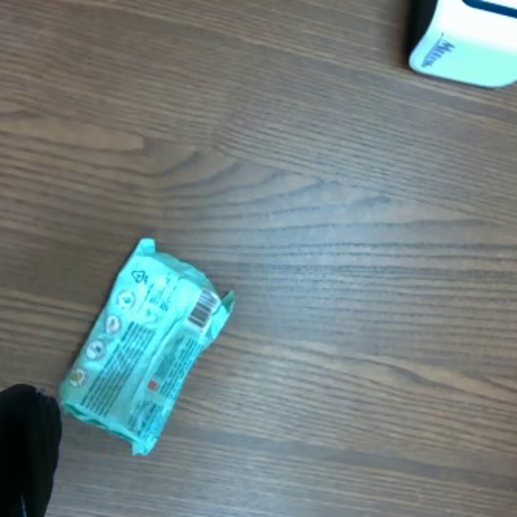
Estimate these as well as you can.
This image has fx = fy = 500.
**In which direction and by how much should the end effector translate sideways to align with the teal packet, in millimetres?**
left: 84

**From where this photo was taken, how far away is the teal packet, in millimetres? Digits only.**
333

